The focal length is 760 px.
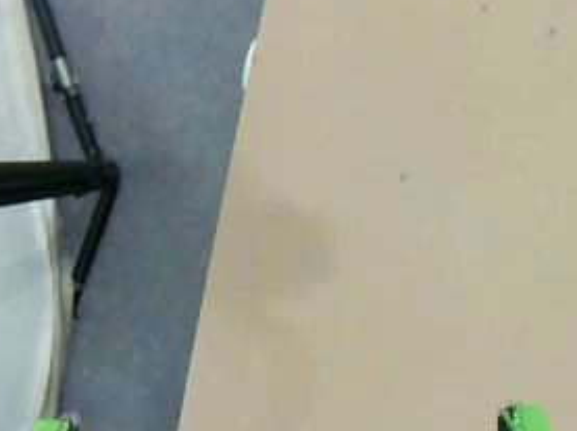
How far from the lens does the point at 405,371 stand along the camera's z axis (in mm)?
347

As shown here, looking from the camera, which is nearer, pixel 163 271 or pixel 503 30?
pixel 503 30

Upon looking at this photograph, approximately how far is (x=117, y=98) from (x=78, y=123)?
87mm

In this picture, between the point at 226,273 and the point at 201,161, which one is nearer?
the point at 226,273

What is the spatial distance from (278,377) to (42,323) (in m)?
1.065

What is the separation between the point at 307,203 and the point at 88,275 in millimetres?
1095

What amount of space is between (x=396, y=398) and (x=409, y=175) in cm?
10.5

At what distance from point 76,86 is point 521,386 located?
1144mm

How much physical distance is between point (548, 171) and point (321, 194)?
0.348 ft

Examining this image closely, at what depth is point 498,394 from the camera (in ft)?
1.134

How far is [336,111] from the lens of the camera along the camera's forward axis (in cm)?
34.0

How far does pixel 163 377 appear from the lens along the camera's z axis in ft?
4.511

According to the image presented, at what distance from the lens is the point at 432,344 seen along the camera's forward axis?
13.59 inches

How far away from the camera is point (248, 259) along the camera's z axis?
0.347 metres

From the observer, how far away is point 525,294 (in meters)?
0.341

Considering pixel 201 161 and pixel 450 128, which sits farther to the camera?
pixel 201 161

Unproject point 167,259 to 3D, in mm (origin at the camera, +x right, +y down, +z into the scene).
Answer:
(-219, 79, 1358)

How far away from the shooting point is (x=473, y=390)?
1.135ft

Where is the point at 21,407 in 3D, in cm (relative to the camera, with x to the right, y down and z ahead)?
(-45.3, 32.1, 119.9)

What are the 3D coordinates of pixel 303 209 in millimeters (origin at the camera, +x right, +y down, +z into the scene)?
(7, -3, 345)

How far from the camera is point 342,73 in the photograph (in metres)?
0.338
